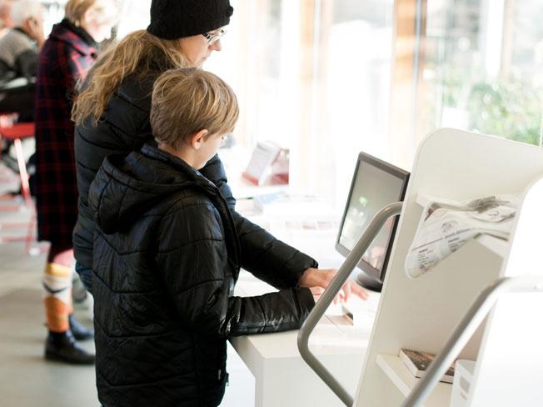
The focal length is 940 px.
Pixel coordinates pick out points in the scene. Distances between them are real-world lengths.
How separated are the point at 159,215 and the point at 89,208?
1.73 ft

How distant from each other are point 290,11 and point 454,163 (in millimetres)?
3465

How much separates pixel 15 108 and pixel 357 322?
4158mm

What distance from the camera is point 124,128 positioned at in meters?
2.42

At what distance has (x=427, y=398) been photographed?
1659 mm

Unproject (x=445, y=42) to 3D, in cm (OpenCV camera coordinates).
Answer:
(60, -55, 325)

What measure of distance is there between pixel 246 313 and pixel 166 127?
1.55 ft

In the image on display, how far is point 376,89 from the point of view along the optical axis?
12.6ft

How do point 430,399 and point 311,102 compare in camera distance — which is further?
point 311,102

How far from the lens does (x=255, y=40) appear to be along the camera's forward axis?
6196 millimetres

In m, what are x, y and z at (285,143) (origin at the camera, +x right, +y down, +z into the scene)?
(0.07, -0.33, 5.13)

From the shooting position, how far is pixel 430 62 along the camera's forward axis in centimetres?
338

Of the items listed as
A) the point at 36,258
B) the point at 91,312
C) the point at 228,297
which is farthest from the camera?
the point at 36,258

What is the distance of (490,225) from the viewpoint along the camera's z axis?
146 centimetres

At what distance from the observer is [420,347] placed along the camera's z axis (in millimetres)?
1809

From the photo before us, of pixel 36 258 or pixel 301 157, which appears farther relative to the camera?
pixel 36 258

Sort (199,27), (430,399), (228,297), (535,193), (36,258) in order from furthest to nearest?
(36,258), (199,27), (228,297), (430,399), (535,193)

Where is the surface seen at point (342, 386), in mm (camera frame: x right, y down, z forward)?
(161, 414, 2119)

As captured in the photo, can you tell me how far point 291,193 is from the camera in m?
3.73

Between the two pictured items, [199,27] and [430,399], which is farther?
[199,27]

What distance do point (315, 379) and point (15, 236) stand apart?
4.36 meters

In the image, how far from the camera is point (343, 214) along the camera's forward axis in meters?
2.93

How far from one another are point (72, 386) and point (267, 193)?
45.1 inches
